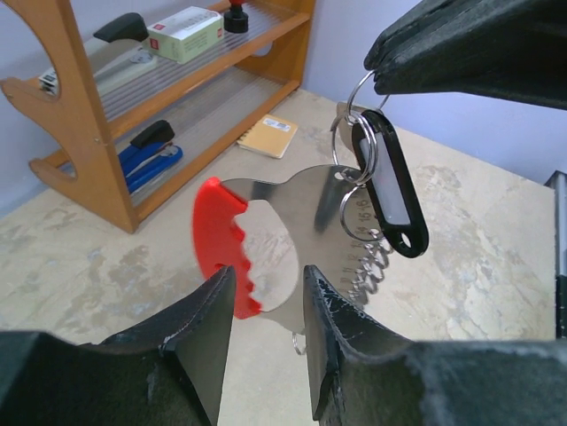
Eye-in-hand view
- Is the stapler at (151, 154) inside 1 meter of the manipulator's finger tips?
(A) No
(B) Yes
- (B) Yes
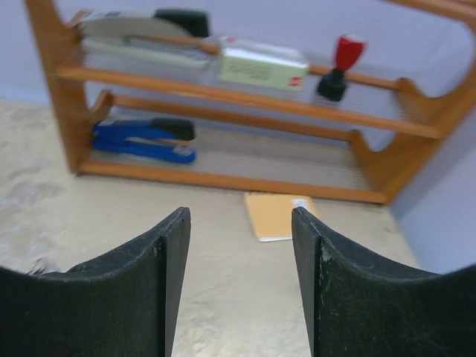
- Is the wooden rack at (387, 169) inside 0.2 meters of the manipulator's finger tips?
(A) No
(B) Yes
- (A) No
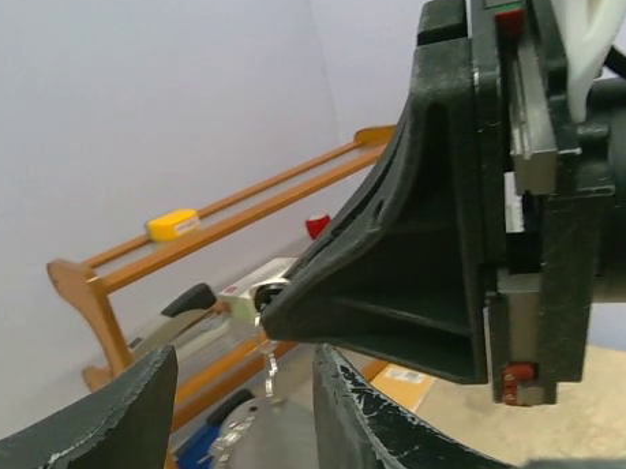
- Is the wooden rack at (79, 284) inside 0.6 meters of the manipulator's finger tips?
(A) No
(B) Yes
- (B) Yes
